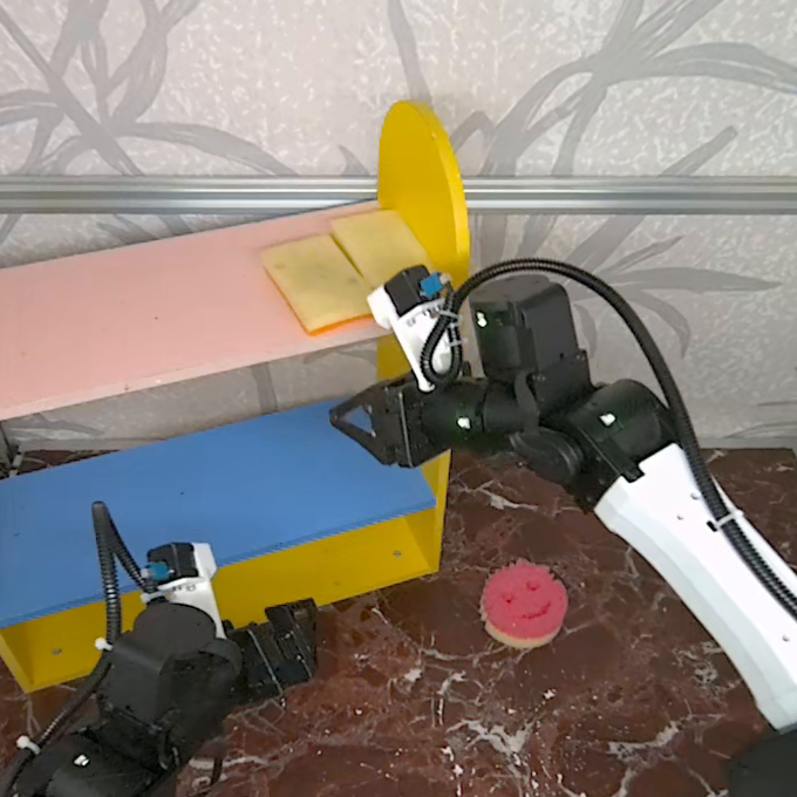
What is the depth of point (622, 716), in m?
0.97
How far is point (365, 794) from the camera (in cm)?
91.1
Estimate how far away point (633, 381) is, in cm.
58.7
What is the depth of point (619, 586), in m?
1.09
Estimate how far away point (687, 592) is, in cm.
55.5
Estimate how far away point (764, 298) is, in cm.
110.7
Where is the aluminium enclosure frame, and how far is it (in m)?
(34, 196), 0.954 m
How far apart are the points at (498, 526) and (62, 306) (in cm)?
61.2
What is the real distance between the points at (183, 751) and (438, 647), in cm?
46.4
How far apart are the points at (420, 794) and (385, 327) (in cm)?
50.1
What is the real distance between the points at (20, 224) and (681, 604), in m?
0.92
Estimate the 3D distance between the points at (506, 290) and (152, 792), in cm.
41.7
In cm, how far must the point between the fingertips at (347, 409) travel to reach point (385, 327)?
10.1
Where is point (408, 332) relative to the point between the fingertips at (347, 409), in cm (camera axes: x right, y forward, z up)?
5.0, -8.5, 5.0
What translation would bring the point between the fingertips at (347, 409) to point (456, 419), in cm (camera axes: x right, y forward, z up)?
8.7, -10.0, -2.0
